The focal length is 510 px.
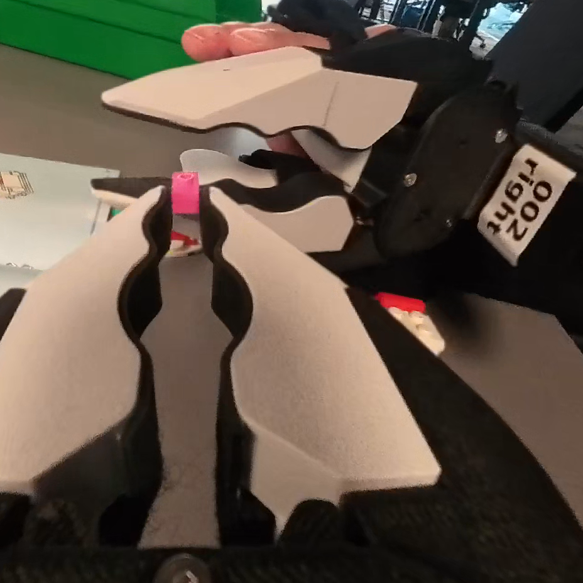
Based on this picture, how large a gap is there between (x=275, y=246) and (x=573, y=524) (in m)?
0.064

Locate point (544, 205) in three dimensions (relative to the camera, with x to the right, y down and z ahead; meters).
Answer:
(0.087, -0.033, 0.201)

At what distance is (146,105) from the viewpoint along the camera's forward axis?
131 mm

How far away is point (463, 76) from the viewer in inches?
7.24

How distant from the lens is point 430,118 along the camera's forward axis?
0.184m

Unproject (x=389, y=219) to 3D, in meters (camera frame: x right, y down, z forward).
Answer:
(0.035, -0.030, 0.207)

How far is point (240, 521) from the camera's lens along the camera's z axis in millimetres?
181

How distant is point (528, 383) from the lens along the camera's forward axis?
289mm

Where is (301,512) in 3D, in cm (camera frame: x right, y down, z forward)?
(0.0, 2.6, 6.5)

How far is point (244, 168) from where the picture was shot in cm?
20.2

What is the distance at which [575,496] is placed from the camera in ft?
0.787

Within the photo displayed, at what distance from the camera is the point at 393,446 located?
0.074 metres

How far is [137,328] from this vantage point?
100 millimetres

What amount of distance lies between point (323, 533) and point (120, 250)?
65 millimetres
